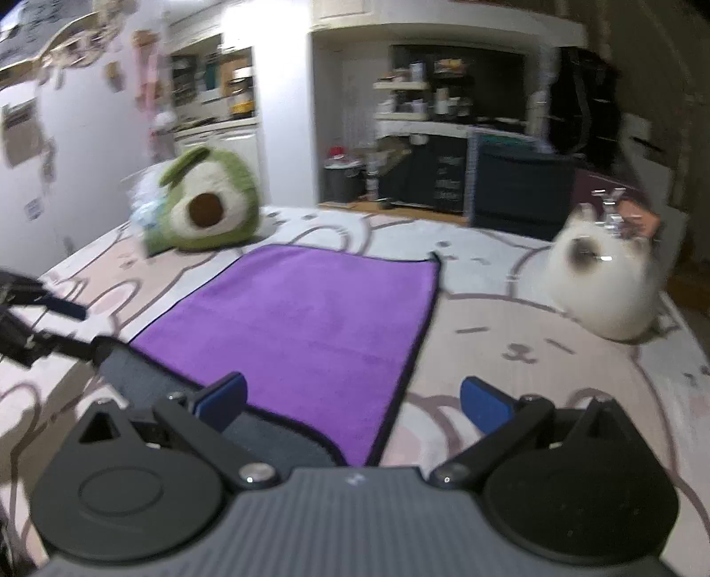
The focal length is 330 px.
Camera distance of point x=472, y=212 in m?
I'd say 1.10 metres.
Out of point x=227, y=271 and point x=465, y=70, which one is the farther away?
It's point x=465, y=70.
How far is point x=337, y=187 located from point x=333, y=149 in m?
Roughly 0.30 metres.
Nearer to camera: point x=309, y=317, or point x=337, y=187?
Point x=309, y=317 sits closer.
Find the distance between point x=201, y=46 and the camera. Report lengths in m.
It's roughly 2.02 metres from the lens.
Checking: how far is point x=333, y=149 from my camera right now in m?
About 2.21 metres.
